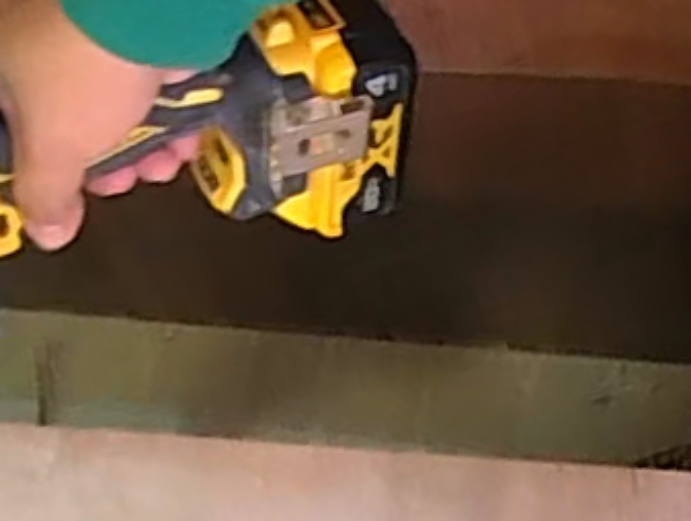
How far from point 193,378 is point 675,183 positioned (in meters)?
0.580

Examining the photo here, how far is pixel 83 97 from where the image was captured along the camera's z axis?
46.4 cm

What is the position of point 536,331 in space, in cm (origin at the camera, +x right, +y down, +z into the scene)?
(19.8, 7.3, 121.8)

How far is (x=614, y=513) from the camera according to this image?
579 mm

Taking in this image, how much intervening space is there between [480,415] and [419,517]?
2.182 ft

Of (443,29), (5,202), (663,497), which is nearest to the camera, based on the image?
(5,202)

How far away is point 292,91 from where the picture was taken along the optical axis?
504 millimetres

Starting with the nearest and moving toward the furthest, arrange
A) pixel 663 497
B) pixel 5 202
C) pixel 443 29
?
pixel 5 202 → pixel 663 497 → pixel 443 29

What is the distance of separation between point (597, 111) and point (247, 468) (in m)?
0.476

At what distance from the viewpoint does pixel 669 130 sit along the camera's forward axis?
3.102ft

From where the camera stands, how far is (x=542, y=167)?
101.9 cm

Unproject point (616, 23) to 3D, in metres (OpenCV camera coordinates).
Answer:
(0.177, -0.155, 0.765)

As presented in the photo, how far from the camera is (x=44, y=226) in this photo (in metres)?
0.502

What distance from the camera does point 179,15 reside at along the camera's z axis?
43.5cm

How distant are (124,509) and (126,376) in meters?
0.721

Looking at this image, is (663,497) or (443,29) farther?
(443,29)

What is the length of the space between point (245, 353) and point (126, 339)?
0.131 meters

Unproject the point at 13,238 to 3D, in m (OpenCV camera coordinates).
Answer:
(-0.143, -0.009, 0.522)

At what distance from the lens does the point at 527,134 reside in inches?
38.77

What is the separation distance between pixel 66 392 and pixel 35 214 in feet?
2.796

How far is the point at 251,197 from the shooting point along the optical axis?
546mm

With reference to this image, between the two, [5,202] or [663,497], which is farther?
[663,497]
